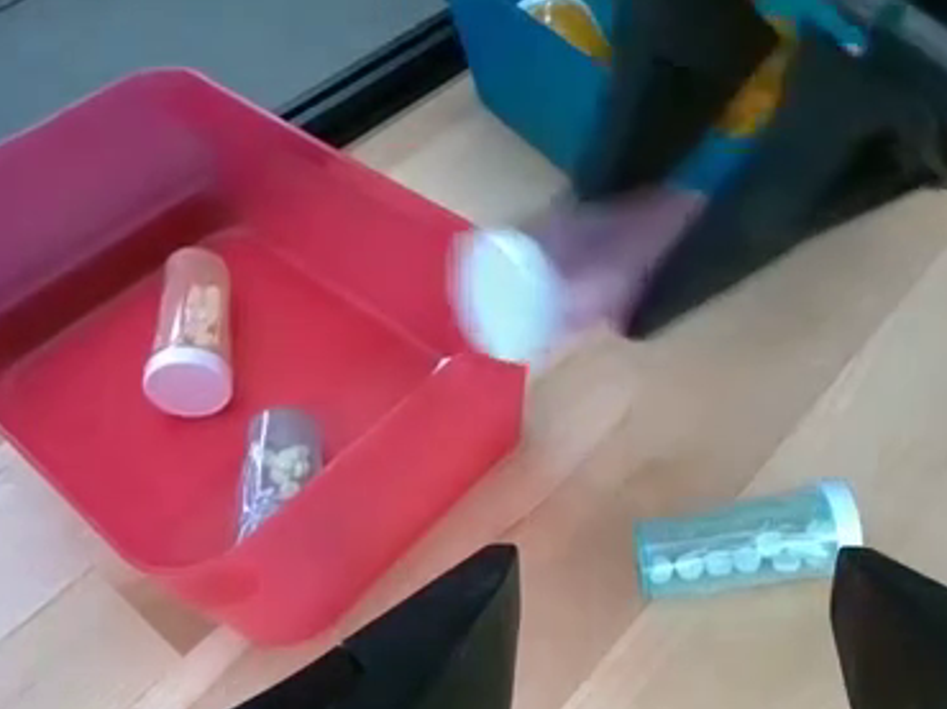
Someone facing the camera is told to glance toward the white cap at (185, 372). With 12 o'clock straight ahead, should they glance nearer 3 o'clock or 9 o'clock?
3 o'clock
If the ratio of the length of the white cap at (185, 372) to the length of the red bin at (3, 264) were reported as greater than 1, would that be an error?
Yes
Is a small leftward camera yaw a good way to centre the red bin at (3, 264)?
Yes
